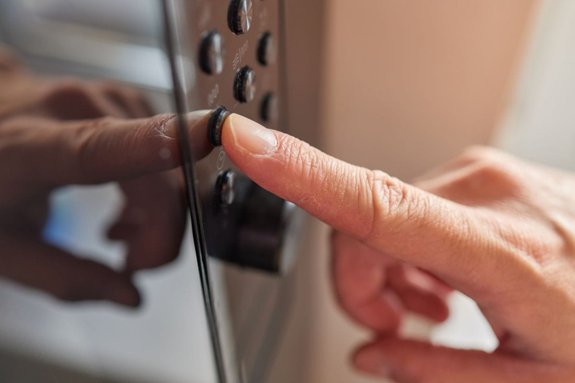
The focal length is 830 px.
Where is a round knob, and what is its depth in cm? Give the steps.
Location: (267, 233)
Edge pixels: (267, 192), (268, 271)
Span in pixels = √((268 − 267)² + (271 − 192)²) = 79 px
True span ≈ 2.9 cm
Depth = focal length × true span ÷ span in pixels = 830 × 2.9 ÷ 79 = 30.5 cm
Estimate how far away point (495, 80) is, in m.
0.363
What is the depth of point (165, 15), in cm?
20.1
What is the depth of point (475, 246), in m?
0.280
